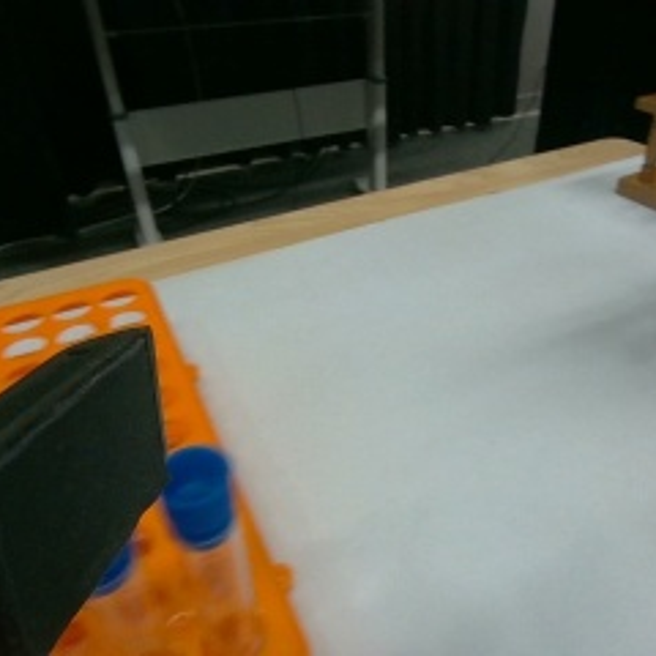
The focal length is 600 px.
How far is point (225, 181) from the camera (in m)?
2.14
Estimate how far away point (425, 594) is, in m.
0.23
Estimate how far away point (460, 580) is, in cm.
23.3
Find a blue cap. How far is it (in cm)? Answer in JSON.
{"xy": [198, 496], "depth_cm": 12.3}
